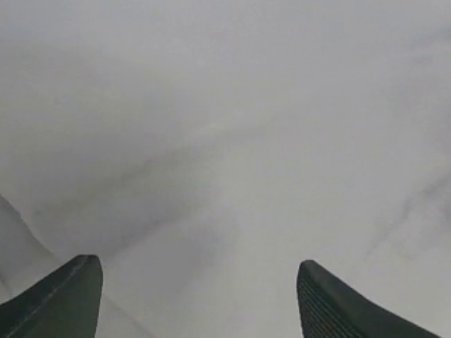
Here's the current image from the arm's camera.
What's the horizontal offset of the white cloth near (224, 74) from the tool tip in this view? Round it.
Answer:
1 cm right.
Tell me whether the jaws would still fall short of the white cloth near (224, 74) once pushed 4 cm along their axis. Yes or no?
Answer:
Yes.
